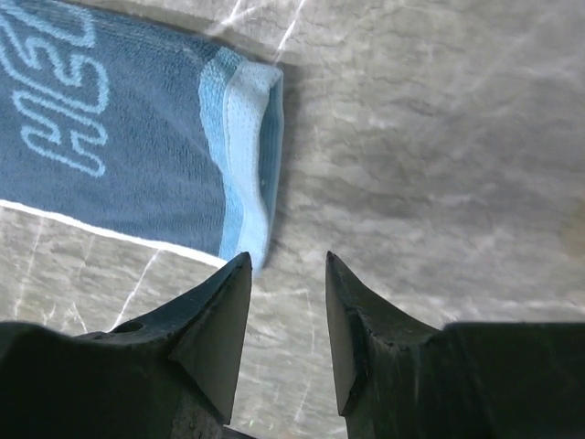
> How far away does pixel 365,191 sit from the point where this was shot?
Pixel 365,191 sits about 164 mm away.
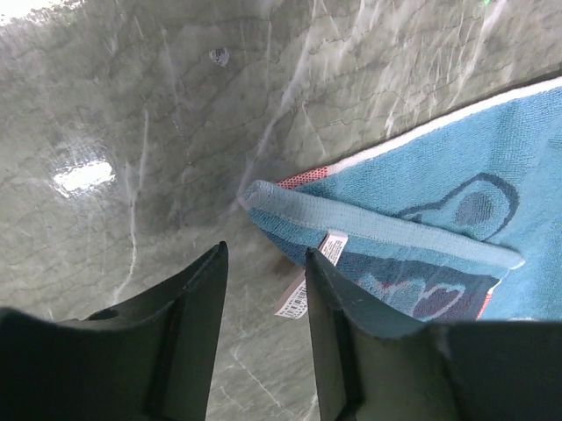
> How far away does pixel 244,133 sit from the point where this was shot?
Pixel 244,133 sits about 144 mm away.
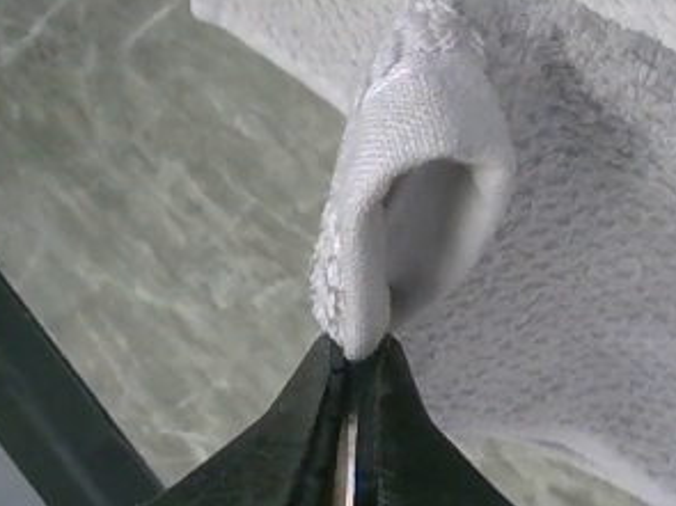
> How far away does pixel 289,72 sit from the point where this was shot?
Pixel 289,72 sits about 275 mm away.
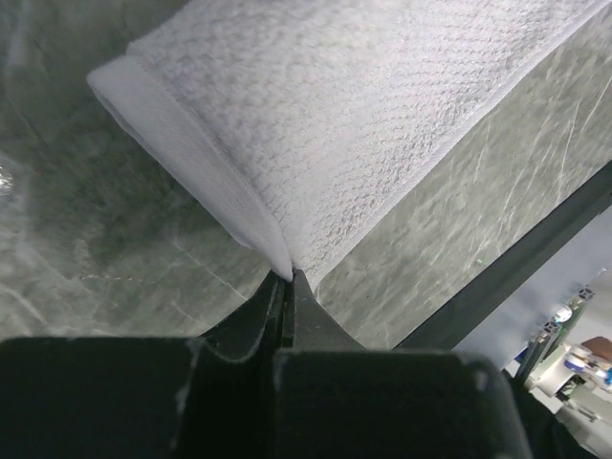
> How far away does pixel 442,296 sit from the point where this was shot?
Pixel 442,296 sits about 356 mm away.
